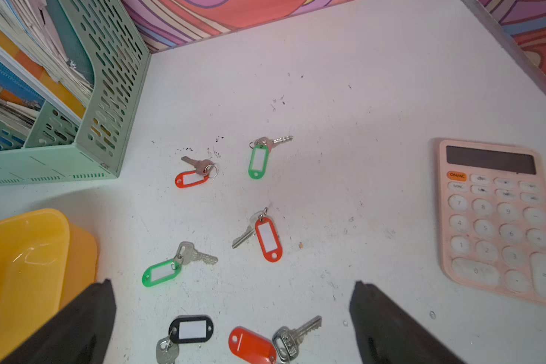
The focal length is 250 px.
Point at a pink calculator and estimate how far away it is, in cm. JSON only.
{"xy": [499, 219], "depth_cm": 24.7}
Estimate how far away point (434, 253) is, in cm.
25.4
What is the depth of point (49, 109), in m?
0.368
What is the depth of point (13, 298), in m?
0.330
